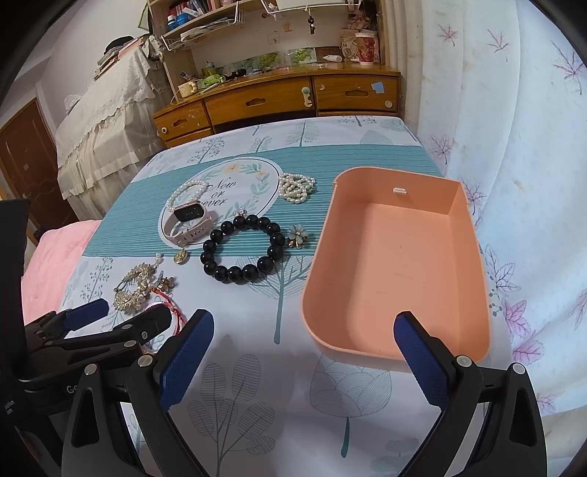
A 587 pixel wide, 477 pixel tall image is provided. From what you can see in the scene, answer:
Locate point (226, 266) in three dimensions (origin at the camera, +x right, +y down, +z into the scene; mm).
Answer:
(-78, 14, 221)

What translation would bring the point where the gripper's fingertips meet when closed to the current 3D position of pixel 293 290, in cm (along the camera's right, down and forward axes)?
(-1.0, -0.4, 6.5)

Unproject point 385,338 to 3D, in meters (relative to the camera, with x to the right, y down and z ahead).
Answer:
(0.062, 0.065, 0.153)

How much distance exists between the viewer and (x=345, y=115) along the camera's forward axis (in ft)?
2.591

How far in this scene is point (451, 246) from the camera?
7.58 inches

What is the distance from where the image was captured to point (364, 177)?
0.707 ft

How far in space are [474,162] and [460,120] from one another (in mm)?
94

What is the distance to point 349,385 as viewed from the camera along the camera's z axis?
139 millimetres

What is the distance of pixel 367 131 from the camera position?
1.223ft

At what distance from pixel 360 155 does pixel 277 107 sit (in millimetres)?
693

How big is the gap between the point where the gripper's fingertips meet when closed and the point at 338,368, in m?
0.057

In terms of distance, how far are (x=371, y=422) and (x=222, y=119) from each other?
1122mm

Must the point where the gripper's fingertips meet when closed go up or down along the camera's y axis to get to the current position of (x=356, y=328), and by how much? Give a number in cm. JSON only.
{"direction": "down", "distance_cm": 2.2}

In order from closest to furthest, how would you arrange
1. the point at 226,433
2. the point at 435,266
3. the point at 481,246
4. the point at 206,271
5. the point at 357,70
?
the point at 226,433, the point at 435,266, the point at 206,271, the point at 481,246, the point at 357,70

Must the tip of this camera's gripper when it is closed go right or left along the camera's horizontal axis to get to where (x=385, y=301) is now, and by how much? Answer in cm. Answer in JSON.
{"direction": "right", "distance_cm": 6.6}

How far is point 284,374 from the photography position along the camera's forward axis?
151 millimetres

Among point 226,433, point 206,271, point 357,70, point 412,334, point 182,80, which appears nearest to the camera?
point 412,334

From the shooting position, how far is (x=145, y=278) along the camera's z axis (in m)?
0.222

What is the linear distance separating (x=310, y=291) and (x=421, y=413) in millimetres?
126

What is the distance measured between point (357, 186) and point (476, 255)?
13.7 centimetres

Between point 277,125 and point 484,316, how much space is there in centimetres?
50.3

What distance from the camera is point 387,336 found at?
0.506 ft

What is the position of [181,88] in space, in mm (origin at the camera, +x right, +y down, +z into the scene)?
(-648, -867, 823)

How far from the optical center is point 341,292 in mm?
182

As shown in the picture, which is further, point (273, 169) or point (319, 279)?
point (273, 169)

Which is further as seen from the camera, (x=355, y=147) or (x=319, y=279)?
(x=355, y=147)

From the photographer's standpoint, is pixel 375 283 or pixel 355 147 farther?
pixel 355 147
